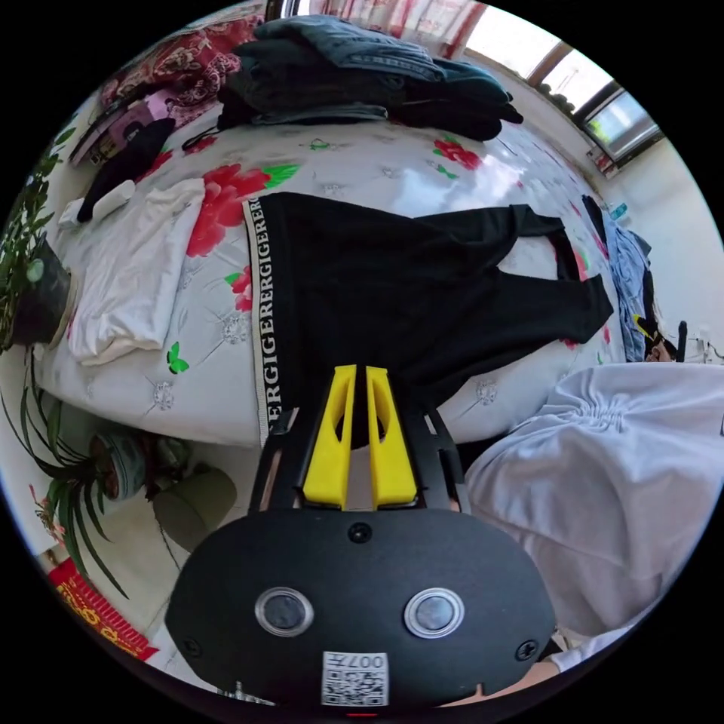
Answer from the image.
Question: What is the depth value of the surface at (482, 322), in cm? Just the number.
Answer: 27.8

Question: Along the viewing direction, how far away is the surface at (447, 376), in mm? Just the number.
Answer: 258

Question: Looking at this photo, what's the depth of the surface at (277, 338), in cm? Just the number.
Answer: 23.0

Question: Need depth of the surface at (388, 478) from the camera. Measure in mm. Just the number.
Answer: 66

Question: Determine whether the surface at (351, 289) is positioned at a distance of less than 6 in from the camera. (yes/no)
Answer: no

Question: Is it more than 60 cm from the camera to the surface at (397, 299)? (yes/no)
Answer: no

